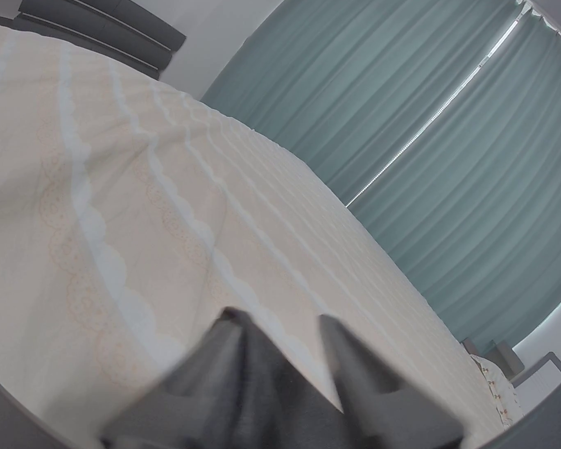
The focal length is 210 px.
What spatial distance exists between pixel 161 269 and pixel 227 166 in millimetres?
210

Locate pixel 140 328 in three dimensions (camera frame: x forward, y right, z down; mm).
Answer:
(82, -64, 49)

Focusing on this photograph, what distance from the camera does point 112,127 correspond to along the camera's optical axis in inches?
5.93

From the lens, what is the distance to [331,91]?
4.300ft

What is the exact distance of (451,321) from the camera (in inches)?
44.78

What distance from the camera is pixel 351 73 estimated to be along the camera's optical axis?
48.57 inches

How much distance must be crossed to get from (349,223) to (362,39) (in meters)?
1.436

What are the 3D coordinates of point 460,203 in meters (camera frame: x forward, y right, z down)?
(1.058, 1.111, -0.115)

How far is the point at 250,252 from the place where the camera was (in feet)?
0.625

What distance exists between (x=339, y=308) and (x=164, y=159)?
247 millimetres

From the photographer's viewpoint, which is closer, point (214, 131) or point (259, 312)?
point (259, 312)

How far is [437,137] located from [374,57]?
2.311 feet

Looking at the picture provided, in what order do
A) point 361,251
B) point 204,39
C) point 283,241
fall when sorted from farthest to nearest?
point 204,39 → point 361,251 → point 283,241

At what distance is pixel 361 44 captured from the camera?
1164 mm

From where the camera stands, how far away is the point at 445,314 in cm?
115.4

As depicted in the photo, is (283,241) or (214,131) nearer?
(283,241)

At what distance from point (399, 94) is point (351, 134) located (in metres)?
0.428

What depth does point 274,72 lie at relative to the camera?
1468 millimetres

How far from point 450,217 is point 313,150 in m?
1.006

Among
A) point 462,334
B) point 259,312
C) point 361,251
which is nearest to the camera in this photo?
point 259,312

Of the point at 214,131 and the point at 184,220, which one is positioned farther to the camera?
the point at 214,131

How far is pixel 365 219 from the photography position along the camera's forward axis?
132.4cm

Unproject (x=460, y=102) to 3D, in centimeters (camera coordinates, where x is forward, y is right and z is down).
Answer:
(96.0, 115.4, -76.0)
